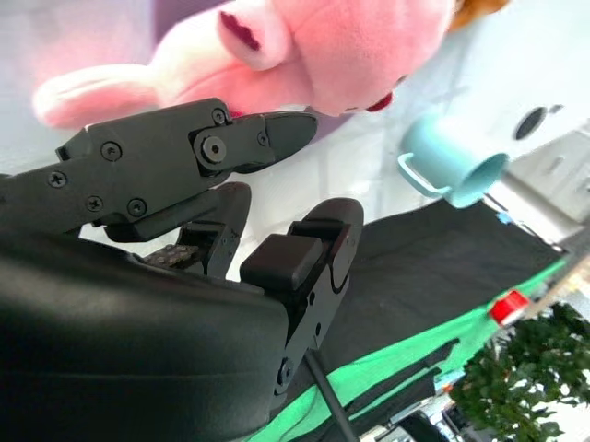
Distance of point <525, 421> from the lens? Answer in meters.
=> 2.666 m
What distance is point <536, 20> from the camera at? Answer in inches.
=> 15.7 in
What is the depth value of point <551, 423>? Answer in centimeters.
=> 265.0 cm
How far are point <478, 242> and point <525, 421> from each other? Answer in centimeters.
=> 259.8 cm
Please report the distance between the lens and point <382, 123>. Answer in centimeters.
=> 37.9 cm
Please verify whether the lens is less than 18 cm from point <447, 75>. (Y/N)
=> N
